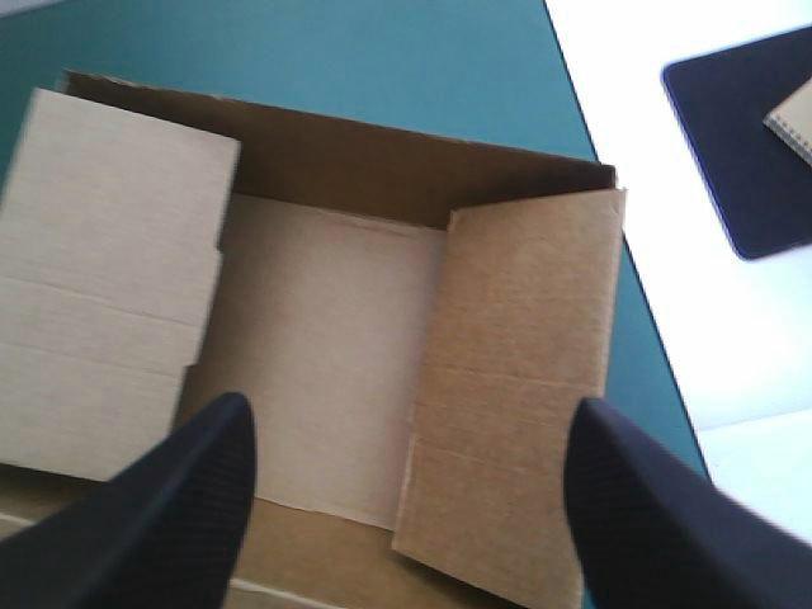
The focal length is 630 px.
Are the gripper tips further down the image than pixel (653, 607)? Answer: no
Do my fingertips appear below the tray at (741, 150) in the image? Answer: yes
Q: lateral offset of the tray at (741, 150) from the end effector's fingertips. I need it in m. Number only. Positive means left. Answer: -0.233
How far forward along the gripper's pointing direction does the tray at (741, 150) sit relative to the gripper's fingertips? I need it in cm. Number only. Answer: 34.2
